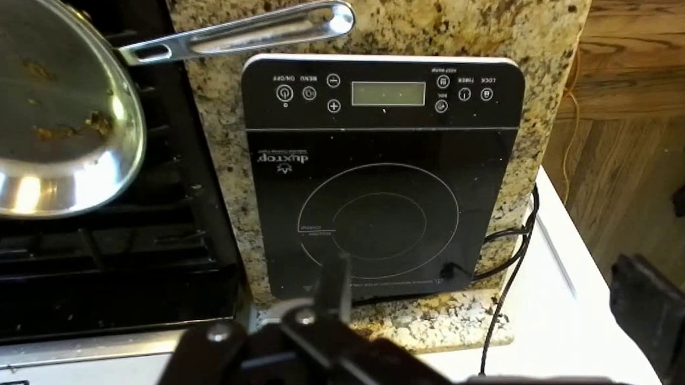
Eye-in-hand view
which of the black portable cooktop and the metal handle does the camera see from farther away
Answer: the black portable cooktop
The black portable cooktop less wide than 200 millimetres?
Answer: no
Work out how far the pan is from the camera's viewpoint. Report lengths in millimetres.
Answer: 484 millimetres
